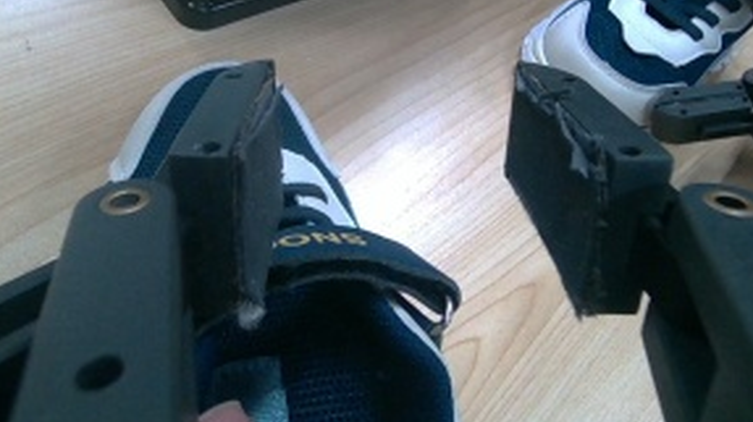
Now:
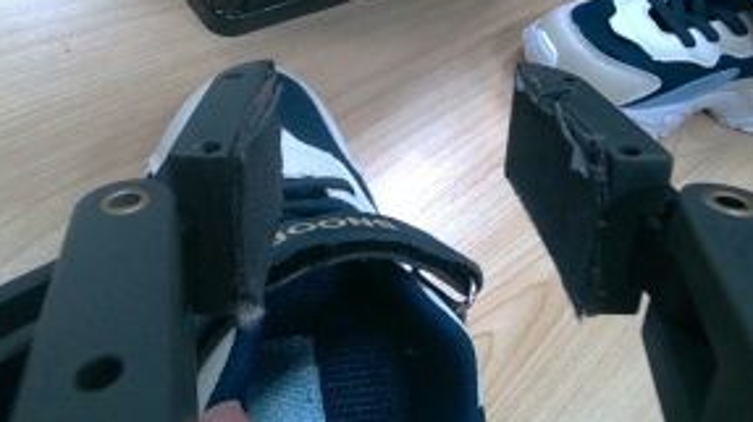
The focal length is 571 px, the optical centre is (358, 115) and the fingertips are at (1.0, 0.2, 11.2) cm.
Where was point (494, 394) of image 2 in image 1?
[479, 403]
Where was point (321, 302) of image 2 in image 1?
[290, 320]
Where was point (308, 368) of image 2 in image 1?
[274, 392]
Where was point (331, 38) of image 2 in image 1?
[309, 30]
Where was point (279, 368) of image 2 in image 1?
[244, 392]
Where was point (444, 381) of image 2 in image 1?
[417, 408]
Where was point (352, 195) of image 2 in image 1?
[325, 202]
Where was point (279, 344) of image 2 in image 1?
[243, 366]
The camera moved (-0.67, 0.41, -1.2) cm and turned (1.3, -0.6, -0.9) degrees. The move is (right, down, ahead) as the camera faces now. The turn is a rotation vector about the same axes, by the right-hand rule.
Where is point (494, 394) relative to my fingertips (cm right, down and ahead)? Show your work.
Match in image 1: (479, 403)
Lens distortion: small
Without the rotation = (479, 403) rotated by (-1.3, 0.6, 0.9) degrees = (482, 422)
Parallax in y = 422 - 394 = 28 px
Pixels from centre = 422 - 115 = 307 px
Depth = (focal length * move down - pixels from centre * move ahead) / parallax = (571 * 0.41 - 307 * (-1.2)) / 28 = (234.11 - (-368.4)) / 28 = 602.51 / 28 = 21.5 cm
Right of the camera = (x - centre x) * depth / focal length = (494 - 358) * 21.5 / 571 = 5.1 cm
Down from the camera = (y - centre y) * depth / focal length = (394 - 115) * 21.5 / 571 = 10.5 cm
From the fingertips = (right, down, depth) - fingertips = (5.1, 10.5, 21.5) - (1.0, 0.2, 11.2) = (4.1, 10.3, 10.3) cm
Between the fingers? no
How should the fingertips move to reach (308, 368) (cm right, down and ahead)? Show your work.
Match in image 1: (274, 392)
Lens distortion: small
Without the rotation = (274, 392) rotated by (-1.3, 0.6, 0.9) degrees = (275, 406)
Parallax in y = 406 - 368 = 38 px
Pixels from centre = 406 - 115 = 291 px
Depth = (focal length * move down - pixels from centre * move ahead) / parallax = (571 * 0.41 - 291 * (-1.2)) / 38 = (234.11 - (-349.2)) / 38 = 583.31 / 38 = 15.4 cm
Right of the camera = (x - centre x) * depth / focal length = (308 - 358) * 15.4 / 571 = -1.3 cm
Down from the camera = (y - centre y) * depth / focal length = (368 - 115) * 15.4 / 571 = 6.8 cm
From the fingertips = (right, down, depth) - fingertips = (-1.3, 6.8, 15.4) - (1.0, 0.2, 11.2) = (-2.3, 6.6, 4.2) cm
Between the fingers? no
